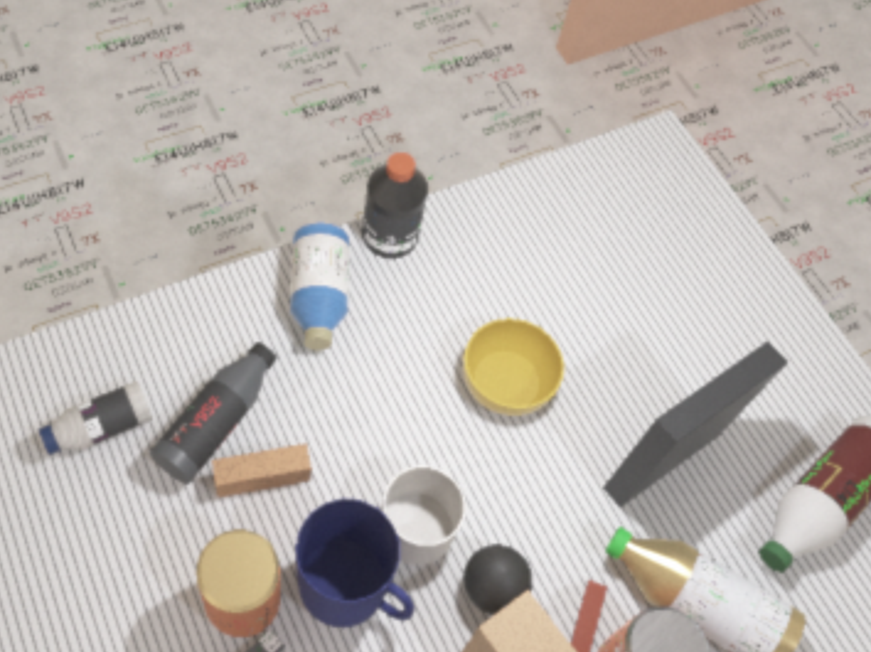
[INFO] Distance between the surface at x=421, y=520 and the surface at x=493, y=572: 11 cm
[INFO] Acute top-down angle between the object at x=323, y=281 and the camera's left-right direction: 88°
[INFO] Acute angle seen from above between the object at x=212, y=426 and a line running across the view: 58°
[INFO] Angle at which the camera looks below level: 61°
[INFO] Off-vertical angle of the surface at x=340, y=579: 90°
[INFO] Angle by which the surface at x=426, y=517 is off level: 0°
